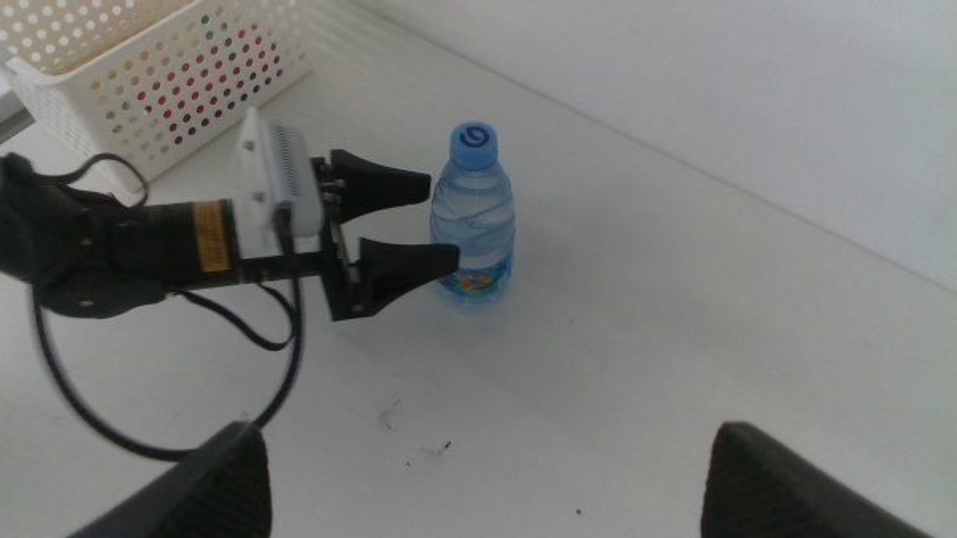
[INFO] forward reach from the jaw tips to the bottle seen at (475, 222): 38.1 cm
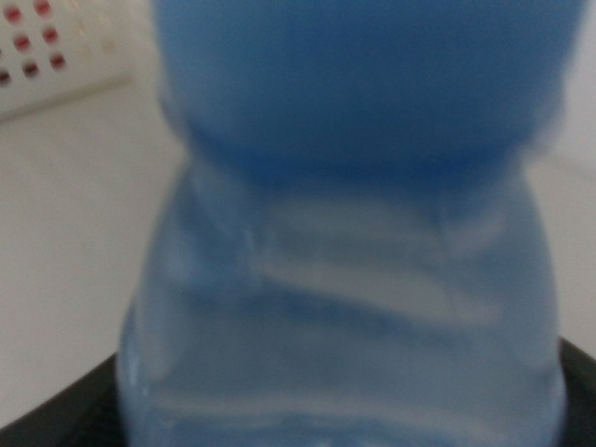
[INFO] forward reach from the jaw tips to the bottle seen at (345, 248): 13.5 cm
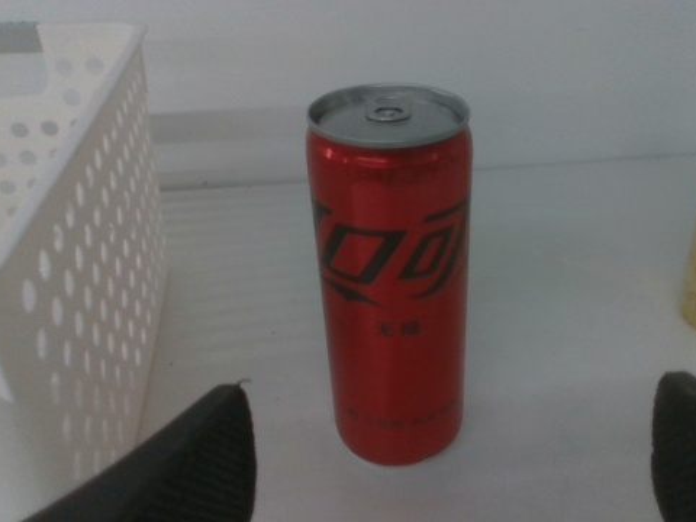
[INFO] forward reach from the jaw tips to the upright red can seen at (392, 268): 9.6 cm
